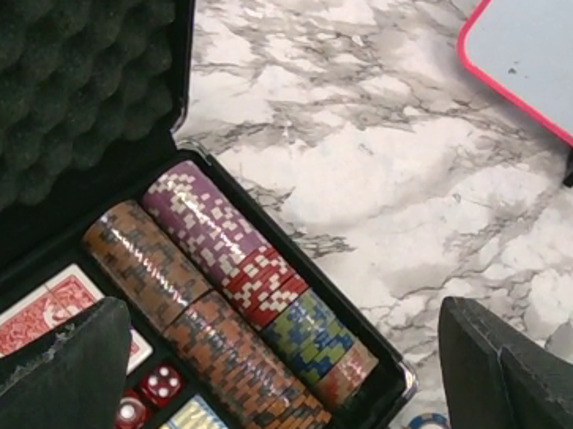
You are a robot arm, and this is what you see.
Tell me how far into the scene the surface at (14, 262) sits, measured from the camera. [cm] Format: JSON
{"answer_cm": 35.5}
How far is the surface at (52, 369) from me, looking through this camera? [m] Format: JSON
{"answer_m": 0.104}
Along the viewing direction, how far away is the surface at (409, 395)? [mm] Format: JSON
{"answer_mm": 393}
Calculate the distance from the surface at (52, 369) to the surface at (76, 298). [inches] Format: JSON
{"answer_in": 10.8}
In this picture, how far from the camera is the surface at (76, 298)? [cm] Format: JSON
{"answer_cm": 36.8}
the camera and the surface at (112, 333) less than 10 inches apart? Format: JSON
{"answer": true}
